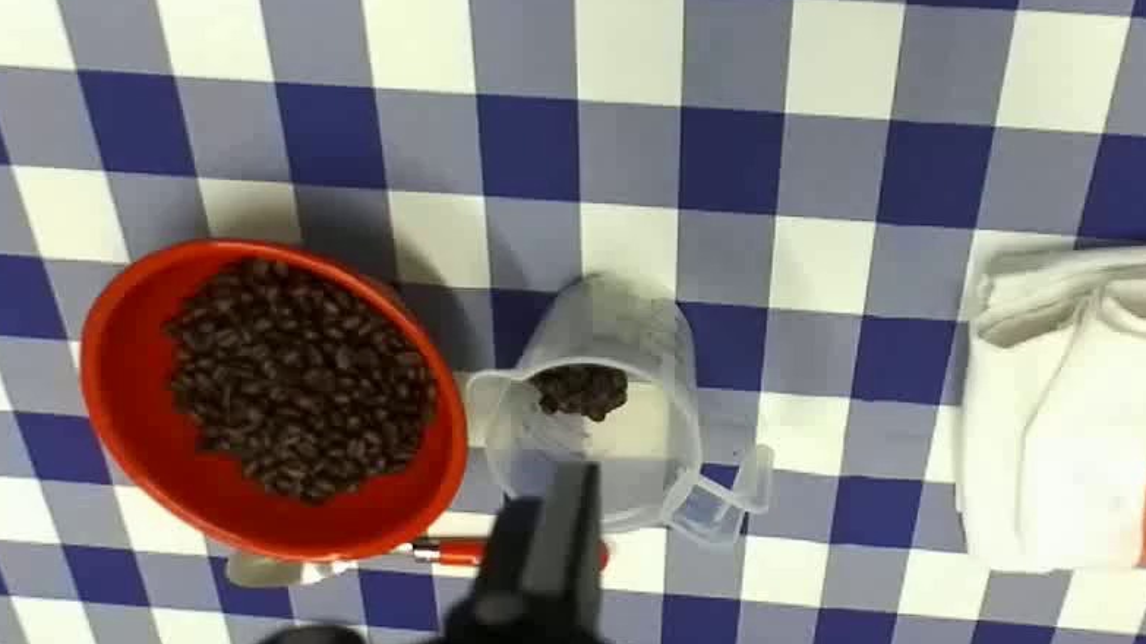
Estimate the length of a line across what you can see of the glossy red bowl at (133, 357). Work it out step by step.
Real size ≈ 16.2 cm
Edge pixels: (90, 309), (454, 491)
Size in pixels = √((454 − 90)² + (491 − 309)²) = 407 px
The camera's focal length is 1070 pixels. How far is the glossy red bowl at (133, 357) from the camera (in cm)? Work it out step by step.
Depth = focal length × real size ÷ size in pixels = 1070 × 16.2 ÷ 407 = 42.6 cm
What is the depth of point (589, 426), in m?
0.50
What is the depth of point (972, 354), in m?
0.45
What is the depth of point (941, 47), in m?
0.40
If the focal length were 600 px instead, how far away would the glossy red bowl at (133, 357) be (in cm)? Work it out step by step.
Depth = focal length × real size ÷ size in pixels = 600 × 16.2 ÷ 407 = 23.9 cm
